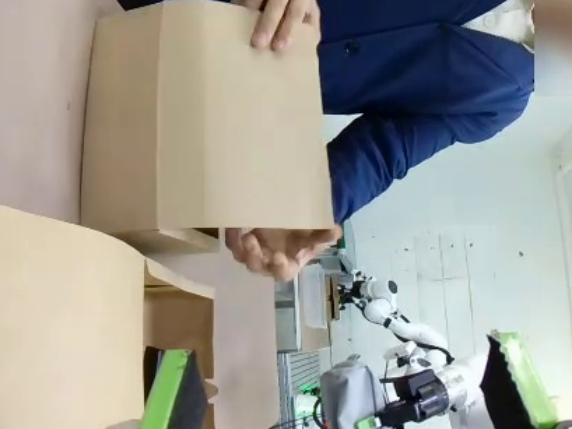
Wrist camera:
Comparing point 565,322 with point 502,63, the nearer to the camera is point 502,63.
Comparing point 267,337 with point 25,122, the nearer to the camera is point 25,122.
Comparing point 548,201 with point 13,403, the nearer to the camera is point 13,403.
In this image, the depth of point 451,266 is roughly 388.8 centimetres.
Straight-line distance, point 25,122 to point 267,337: 83.9 centimetres.
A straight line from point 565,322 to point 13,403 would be 424.9 centimetres long.
